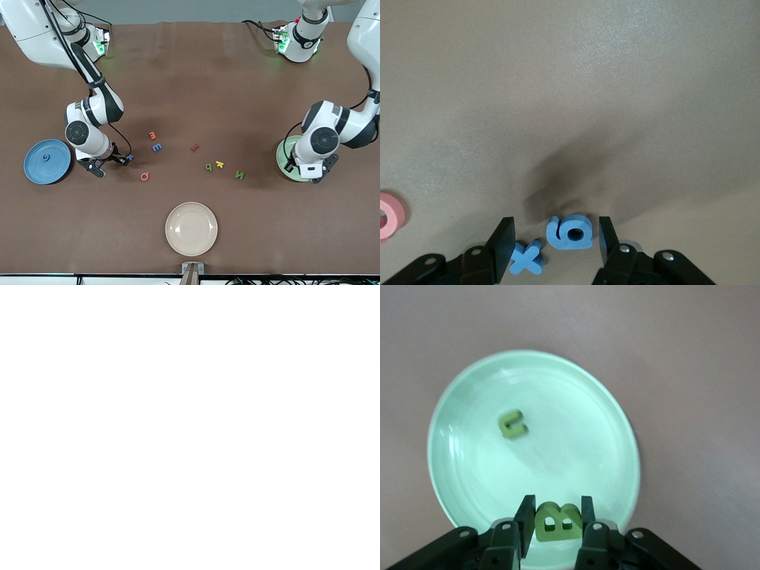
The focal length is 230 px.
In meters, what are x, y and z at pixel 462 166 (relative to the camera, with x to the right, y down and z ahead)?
(-0.077, 0.016, 0.161)

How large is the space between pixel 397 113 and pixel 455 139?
0.138 ft

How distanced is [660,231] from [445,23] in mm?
204

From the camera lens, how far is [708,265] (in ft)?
0.577

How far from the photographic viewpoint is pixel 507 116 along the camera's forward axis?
6.04 inches

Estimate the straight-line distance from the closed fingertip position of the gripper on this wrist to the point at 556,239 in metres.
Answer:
0.008

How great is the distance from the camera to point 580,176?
0.162 meters

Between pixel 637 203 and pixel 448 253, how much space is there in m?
0.150

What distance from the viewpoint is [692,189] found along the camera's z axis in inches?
6.41

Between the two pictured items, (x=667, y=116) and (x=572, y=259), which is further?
(x=572, y=259)

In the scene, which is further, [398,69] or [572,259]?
[572,259]

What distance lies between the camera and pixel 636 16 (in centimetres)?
14.0

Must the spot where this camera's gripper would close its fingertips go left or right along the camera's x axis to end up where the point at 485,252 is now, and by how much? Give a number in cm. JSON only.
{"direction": "left", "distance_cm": 3.1}

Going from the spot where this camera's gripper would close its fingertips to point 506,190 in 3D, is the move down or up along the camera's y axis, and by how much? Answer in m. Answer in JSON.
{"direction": "up", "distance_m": 0.026}

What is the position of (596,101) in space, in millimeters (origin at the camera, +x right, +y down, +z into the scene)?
(16, -28, 151)

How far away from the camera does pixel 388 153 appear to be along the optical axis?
0.525 feet

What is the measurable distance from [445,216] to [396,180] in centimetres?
4.3

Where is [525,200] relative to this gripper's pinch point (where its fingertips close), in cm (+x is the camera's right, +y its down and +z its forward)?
(-2.2, -1.8, 0.2)

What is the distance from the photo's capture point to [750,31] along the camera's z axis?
141 mm

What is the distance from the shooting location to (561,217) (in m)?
0.169

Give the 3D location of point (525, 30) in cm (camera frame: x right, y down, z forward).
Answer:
(-2.9, -7.0, 14.2)

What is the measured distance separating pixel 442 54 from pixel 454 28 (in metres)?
0.018

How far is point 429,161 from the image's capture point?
0.161 meters

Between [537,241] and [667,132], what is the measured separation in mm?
122
